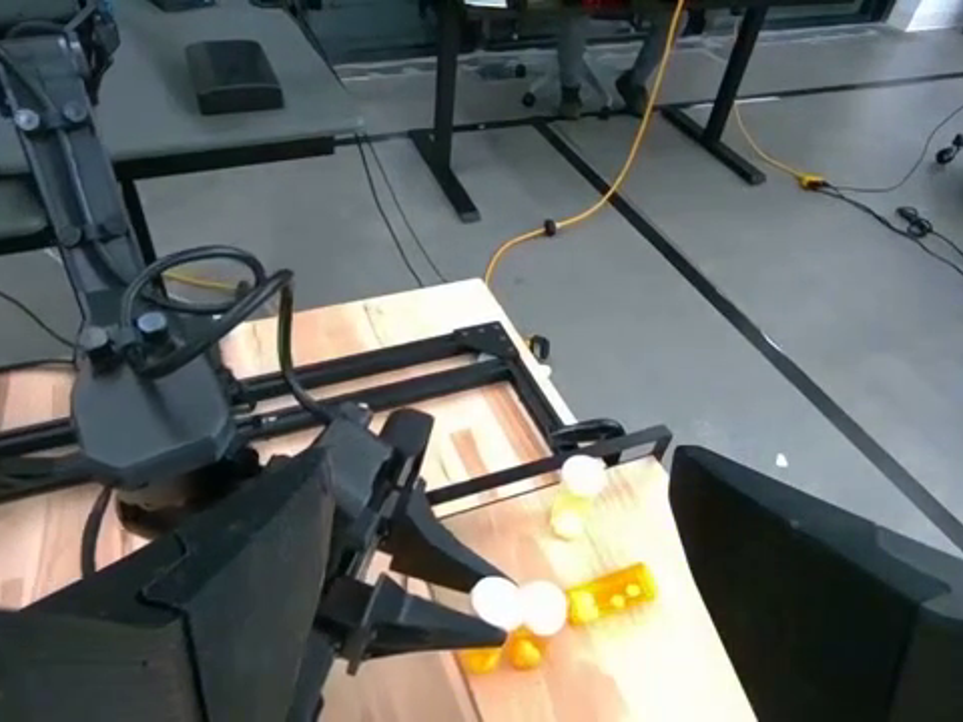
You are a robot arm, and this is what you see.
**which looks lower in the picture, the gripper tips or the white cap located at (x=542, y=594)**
The white cap located at (x=542, y=594).

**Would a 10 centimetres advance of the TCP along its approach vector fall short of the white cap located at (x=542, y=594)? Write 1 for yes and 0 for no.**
1

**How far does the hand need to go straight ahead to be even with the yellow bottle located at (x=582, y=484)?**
9.9 inches.

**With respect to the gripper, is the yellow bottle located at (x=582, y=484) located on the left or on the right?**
Right.

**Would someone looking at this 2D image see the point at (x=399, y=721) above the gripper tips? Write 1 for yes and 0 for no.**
0.

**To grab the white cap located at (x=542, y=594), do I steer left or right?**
Right.

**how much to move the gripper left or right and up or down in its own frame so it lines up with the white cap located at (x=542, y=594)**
Right: 1.5 inches, down: 7.1 inches.

